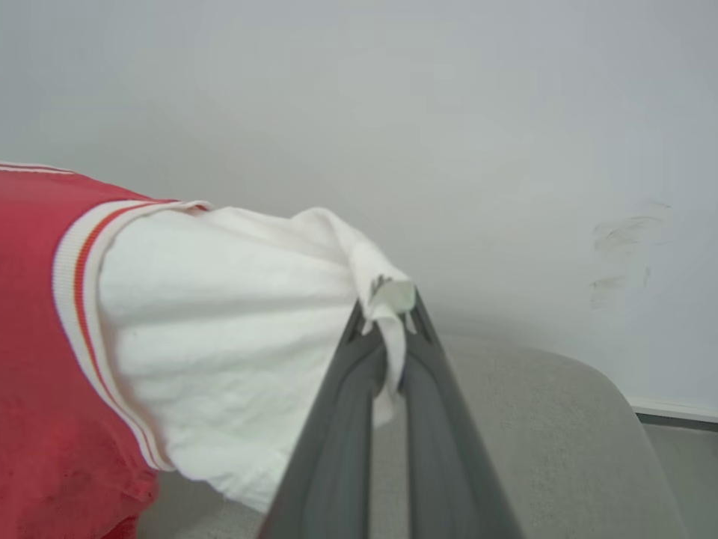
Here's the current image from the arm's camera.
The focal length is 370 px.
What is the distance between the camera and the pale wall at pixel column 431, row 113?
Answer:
roughly 418 millimeters
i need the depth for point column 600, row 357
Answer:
roughly 625 millimeters
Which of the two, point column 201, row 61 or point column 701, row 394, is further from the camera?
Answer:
point column 701, row 394
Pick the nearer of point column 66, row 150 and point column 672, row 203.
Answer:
point column 672, row 203
